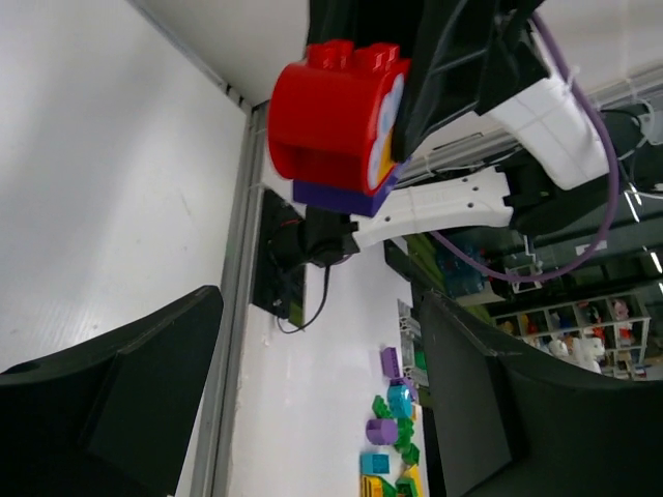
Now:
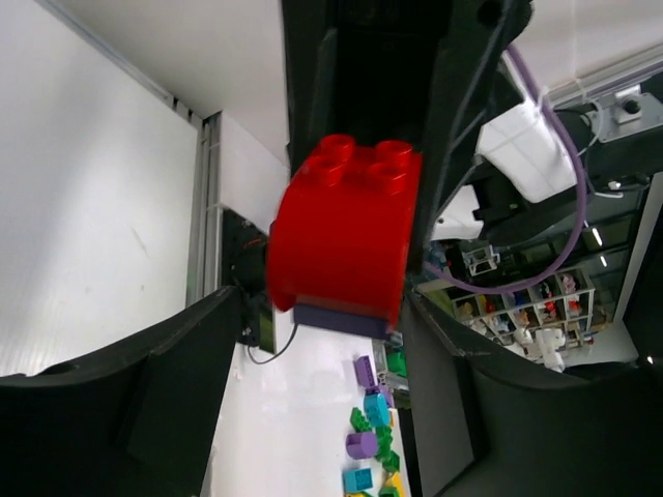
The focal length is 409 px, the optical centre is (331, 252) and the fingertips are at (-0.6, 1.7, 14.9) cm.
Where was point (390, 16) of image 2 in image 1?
out of view
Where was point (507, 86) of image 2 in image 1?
[531, 58]
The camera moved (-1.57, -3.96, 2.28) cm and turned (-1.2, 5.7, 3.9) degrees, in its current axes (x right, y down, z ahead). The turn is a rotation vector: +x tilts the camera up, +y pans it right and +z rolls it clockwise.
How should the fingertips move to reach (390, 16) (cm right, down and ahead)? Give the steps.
In image 1: out of view, so can't triangulate
Depth by eye ≈ 14.7 cm
Right of the camera = (x - centre x) × depth / focal length = (390 - 331) × 14.7 / 409 = 2.1 cm
Down from the camera = (y - centre y) × depth / focal length = (16 - 252) × 14.7 / 409 = -8.5 cm
From the fingertips = (right, down, depth) - fingertips = (2.1, -8.5, 14.7) - (-0.6, 1.7, 14.9) = (2.7, -10.2, -0.2) cm
Would the fingertips close on that exact spot? no
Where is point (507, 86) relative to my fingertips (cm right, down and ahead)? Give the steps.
In image 1: (531, 58)
Lens distortion: small
Without the rotation = (531, 58) rotated by (1.2, -5.7, -3.9) degrees = (471, 44)
Disparity in y = 44 - 86 = -42 px
Pixels from centre = 44 - 252 = -208 px
Depth = (focal length × move down - pixels from centre × move ahead) / disparity = (409 × (-3.96) - (-208) × 2.28) / (-42) = (-1619.64 - (-474.24)) / (-42) = -1145.4 / (-42) = 27.3 cm
Right of the camera ≈ 11.9 cm
Down from the camera ≈ -11.3 cm
From the fingertips = (right, down, depth) - fingertips = (11.9, -11.3, 27.3) - (-0.6, 1.7, 14.9) = (12.5, -13.0, 12.4) cm
Would the fingertips close on that exact spot? no
